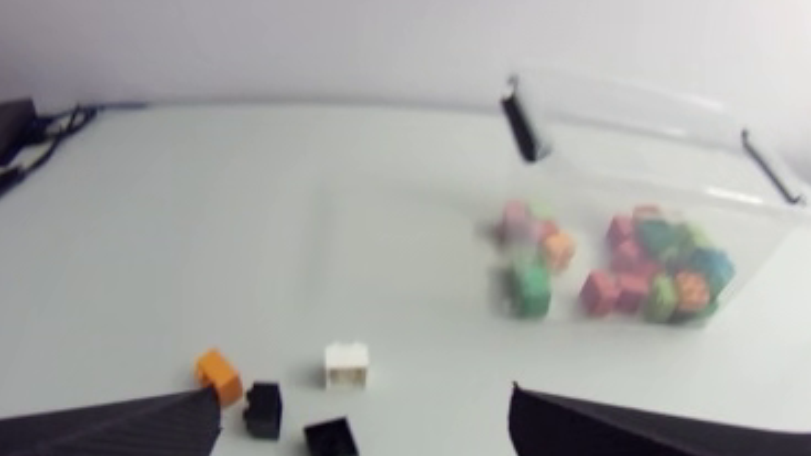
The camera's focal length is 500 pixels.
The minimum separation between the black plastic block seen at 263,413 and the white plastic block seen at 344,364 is 1.5 inches.
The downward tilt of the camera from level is 40°.
